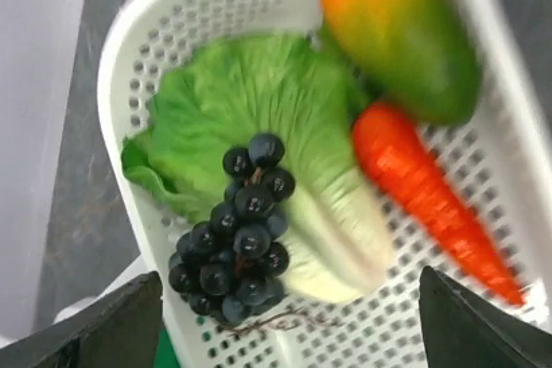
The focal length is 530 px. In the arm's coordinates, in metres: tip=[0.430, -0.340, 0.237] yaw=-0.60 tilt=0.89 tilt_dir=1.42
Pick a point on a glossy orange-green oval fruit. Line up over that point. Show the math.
Glossy orange-green oval fruit: at (396, 4)
Spot straight below the gripper: (436, 218)
Offset right in the picture ≈ -0.014 m
Offset up in the picture ≈ 0.112 m
Picture right, in the arm's axes = (cos(yaw), sin(yaw)) = (cos(-0.60), sin(-0.60)) = (0.825, -0.565)
Picture up, in the arm's axes = (-sin(yaw), cos(yaw)) = (0.565, 0.825)
Move = offset right * picture right + offset up * picture up = -0.014 * (0.825, -0.565) + 0.112 * (0.565, 0.825) = (0.052, 0.100) m
Goal = tip + move = (0.430, -0.340) + (0.052, 0.100) = (0.482, -0.240) m
Length of the move = sqrt(0.052^2 + 0.100^2) = 0.113 m
Lined up already (within 0.02 m)? 0.113 >= 0.02, so no
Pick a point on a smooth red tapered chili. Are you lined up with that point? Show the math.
Smooth red tapered chili: at (430, 200)
Spot straight below the gripper: (436, 218)
Offset right in the picture ≈ -0.004 m
Offset up in the picture ≈ 0.011 m
Picture right, in the arm's axes = (cos(yaw), sin(yaw)) = (cos(-0.60), sin(-0.60)) = (0.825, -0.565)
Picture up, in the arm's axes = (-sin(yaw), cos(yaw)) = (0.565, 0.825)
Move = offset right * picture right + offset up * picture up = -0.004 * (0.825, -0.565) + 0.011 * (0.565, 0.825) = (0.003, 0.011) m
Goal = tip + move = (0.430, -0.340) + (0.003, 0.011) = (0.433, -0.329) m
Length of the move = sqrt(0.003^2 + 0.011^2) = 0.011 m
Lined up (within 0.02 m)? 0.011 < 0.02, so yes
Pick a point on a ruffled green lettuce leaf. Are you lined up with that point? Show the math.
Ruffled green lettuce leaf: at (261, 105)
Spot straight below the gripper: (436, 218)
Offset right in the picture ≈ -0.079 m
Offset up in the picture ≈ 0.062 m
Picture right, in the arm's axes = (cos(yaw), sin(yaw)) = (cos(-0.60), sin(-0.60)) = (0.825, -0.565)
Picture up, in the arm's axes = (-sin(yaw), cos(yaw)) = (0.565, 0.825)
Move = offset right * picture right + offset up * picture up = -0.079 * (0.825, -0.565) + 0.062 * (0.565, 0.825) = (-0.030, 0.096) m
Goal = tip + move = (0.430, -0.340) + (-0.030, 0.096) = (0.400, -0.244) m
Length of the move = sqrt((-0.030)^2 + 0.096^2) = 0.101 m
Lined up (within 0.02 m)? 0.101 >= 0.02, so no
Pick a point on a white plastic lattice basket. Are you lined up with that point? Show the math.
White plastic lattice basket: at (108, 92)
Spot straight below the gripper: (436, 218)
Offset right in the picture ≈ -0.196 m
Offset up in the picture ≈ 0.078 m
Picture right, in the arm's axes = (cos(yaw), sin(yaw)) = (cos(-0.60), sin(-0.60)) = (0.825, -0.565)
Picture up, in the arm's axes = (-sin(yaw), cos(yaw)) = (0.565, 0.825)
Move = offset right * picture right + offset up * picture up = -0.196 * (0.825, -0.565) + 0.078 * (0.565, 0.825) = (-0.118, 0.175) m
Goal = tip + move = (0.430, -0.340) + (-0.118, 0.175) = (0.312, -0.165) m
Length of the move = sqrt((-0.118)^2 + 0.175^2) = 0.211 m
Lined up (within 0.02 m)? 0.211 >= 0.02, so no
